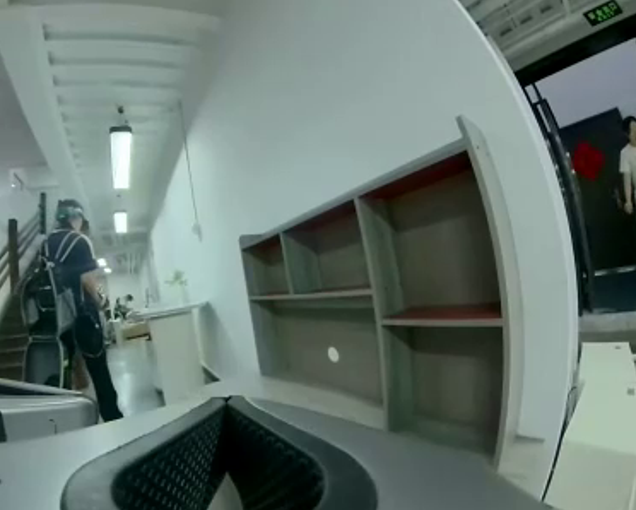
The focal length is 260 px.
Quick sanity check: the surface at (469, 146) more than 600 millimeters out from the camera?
No.
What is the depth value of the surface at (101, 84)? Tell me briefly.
The depth of the surface at (101, 84) is 1293 millimeters.
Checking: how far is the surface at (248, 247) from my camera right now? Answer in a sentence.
From the look of it, the surface at (248, 247) is 979 millimeters from the camera.
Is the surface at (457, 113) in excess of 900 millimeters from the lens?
No.
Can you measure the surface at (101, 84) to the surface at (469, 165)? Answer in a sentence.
The surface at (101, 84) and the surface at (469, 165) sit about 2292 millimeters from each other.
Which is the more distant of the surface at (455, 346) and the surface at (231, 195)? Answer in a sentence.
Between the surface at (455, 346) and the surface at (231, 195), the more distant from the lens is the surface at (231, 195).
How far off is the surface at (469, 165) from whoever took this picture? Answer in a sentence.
Relative to the camera, the surface at (469, 165) sits at a depth of 469 millimeters.
